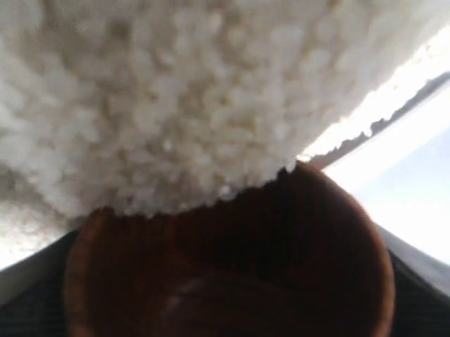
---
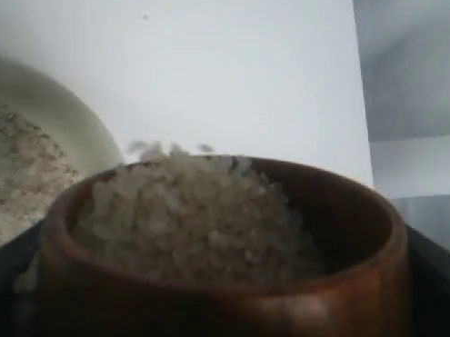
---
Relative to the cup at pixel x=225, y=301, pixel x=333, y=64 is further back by 413 mm.
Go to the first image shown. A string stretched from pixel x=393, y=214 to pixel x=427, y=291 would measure 489 mm.
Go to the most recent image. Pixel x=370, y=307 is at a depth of 76 mm.
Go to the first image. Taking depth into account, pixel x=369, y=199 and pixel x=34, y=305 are 533 mm apart.
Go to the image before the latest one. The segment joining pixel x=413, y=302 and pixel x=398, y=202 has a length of 481 mm.
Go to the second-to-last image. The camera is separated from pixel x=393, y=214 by 514 mm.
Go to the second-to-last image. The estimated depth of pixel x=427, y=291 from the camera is 74 mm.
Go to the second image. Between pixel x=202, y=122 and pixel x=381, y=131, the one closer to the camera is pixel x=202, y=122.
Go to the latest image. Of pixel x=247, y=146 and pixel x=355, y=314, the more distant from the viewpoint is pixel x=247, y=146.
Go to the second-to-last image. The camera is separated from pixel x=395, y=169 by 506 mm.
